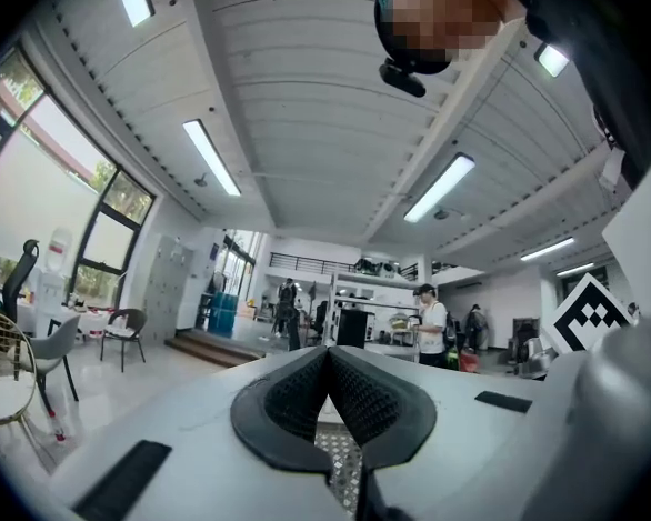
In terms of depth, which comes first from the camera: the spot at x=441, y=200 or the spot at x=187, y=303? The spot at x=441, y=200
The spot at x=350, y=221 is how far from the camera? 10.2 ft
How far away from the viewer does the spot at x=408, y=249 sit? 11.7 ft
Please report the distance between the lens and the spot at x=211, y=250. 13.0 ft
